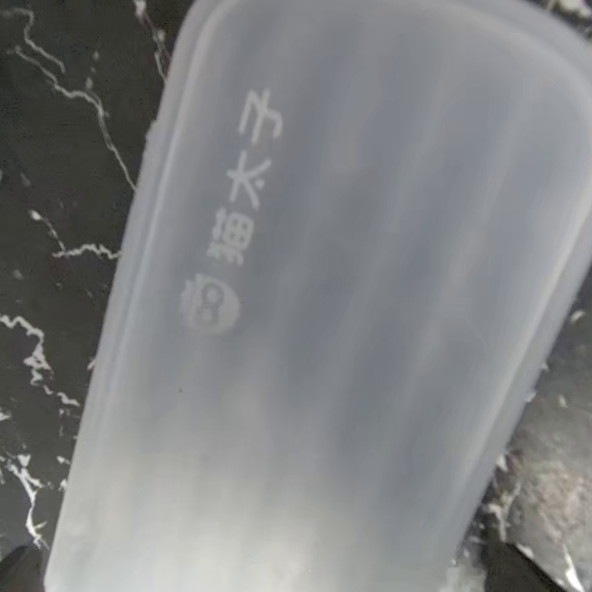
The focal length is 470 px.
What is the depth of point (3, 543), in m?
0.126
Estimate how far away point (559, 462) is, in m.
0.096
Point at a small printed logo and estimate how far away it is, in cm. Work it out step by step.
Location: (207, 302)
Edges: (180, 296), (239, 313)
Apparent span = sqrt((239 - 180)^2 + (313 - 296)^2) = 61 px
Actual span: about 1.4 cm
Depth = focal length * actual span / apparent span = 470 * 1.4 / 61 = 10.8 cm
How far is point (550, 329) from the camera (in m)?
0.092
